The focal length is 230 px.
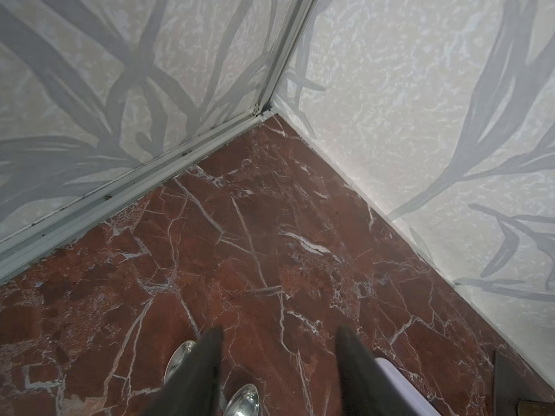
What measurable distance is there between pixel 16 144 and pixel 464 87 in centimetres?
56.3

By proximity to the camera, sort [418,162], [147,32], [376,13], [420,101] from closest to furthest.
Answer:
[147,32], [376,13], [420,101], [418,162]

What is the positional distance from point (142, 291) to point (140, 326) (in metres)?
0.035

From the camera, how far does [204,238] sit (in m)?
0.327

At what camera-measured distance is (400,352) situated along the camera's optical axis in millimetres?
377

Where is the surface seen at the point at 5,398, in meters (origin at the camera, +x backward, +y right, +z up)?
(-0.196, -0.228, -0.150)

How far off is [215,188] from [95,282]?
0.608 ft

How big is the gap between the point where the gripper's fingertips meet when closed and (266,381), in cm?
23.6

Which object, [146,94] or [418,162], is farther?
[418,162]

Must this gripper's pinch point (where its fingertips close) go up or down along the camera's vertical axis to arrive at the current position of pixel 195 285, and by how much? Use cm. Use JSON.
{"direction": "down", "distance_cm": 4.2}

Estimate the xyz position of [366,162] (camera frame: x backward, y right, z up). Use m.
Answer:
(-0.506, 0.194, 0.092)

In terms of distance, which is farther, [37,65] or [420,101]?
[420,101]

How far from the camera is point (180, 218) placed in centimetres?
32.5

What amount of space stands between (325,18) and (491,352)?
2.222 feet

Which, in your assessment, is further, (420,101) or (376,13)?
(420,101)

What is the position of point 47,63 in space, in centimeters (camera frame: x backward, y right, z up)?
(-19.8, -19.6, 11.5)

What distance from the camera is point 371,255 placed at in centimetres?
44.5

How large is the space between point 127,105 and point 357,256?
41.4cm

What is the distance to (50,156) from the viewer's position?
0.841ft

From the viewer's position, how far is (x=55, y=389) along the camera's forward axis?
8.25 inches

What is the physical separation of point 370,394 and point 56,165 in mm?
360

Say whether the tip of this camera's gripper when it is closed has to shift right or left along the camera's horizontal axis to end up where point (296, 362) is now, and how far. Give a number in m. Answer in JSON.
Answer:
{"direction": "right", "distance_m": 0.025}

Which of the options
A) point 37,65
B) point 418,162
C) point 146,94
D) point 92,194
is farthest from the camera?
point 418,162

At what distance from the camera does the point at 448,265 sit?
0.524 m

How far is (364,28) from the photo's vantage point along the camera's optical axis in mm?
383

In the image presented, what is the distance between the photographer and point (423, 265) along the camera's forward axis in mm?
496

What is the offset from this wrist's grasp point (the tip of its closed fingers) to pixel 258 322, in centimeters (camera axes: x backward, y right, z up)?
(-21.2, -2.6, -9.1)
